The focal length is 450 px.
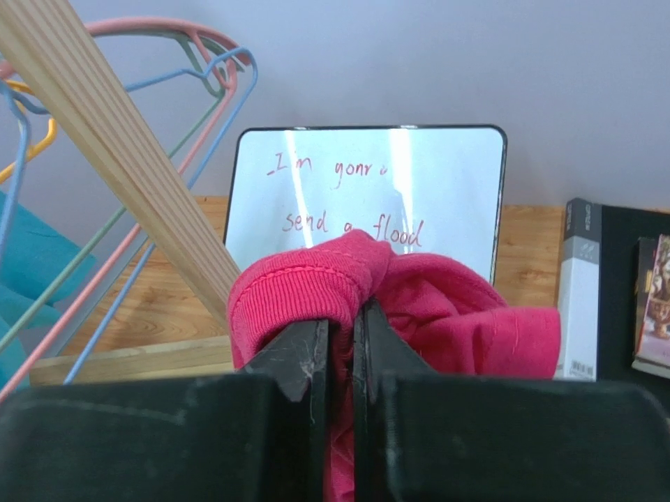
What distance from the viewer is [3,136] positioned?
29.11 inches

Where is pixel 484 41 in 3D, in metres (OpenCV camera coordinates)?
(0.196, -0.274, 0.577)

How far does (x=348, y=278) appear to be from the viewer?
0.117 meters

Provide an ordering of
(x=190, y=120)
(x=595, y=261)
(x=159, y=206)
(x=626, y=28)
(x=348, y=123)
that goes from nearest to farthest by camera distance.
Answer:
1. (x=159, y=206)
2. (x=626, y=28)
3. (x=595, y=261)
4. (x=348, y=123)
5. (x=190, y=120)

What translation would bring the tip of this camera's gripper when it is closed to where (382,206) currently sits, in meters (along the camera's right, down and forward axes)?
(0.064, -0.079, 0.485)

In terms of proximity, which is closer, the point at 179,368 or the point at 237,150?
the point at 179,368

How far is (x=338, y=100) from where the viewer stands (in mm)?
715

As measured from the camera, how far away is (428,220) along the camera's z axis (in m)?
0.608

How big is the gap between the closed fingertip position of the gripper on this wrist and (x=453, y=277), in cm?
3.7

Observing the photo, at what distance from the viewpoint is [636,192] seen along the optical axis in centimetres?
66.3

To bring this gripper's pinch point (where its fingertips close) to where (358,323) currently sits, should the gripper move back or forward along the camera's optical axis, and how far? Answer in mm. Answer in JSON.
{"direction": "back", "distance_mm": 40}

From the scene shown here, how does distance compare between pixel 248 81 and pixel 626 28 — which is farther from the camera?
pixel 248 81

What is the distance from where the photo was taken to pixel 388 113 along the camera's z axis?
70.3cm

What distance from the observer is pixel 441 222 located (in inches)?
23.65

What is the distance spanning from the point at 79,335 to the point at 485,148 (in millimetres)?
740

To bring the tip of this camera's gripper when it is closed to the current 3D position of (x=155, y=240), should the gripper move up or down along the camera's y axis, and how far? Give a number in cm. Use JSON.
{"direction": "up", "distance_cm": 2.3}

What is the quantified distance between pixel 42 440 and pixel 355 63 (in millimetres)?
692

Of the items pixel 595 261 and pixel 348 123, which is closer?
pixel 595 261

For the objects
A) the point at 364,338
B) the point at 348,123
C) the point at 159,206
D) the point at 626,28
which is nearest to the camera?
the point at 364,338

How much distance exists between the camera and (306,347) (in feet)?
0.308

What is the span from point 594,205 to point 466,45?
31.5 centimetres

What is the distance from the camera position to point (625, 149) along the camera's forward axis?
2.040 ft

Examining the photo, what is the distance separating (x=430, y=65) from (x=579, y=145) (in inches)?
9.70

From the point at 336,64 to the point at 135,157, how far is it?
480mm

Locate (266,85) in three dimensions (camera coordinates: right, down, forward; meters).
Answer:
(-0.111, -0.271, 0.736)

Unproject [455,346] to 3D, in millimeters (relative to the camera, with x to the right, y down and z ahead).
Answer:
(36, 29, 135)

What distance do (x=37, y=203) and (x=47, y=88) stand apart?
2.325 ft
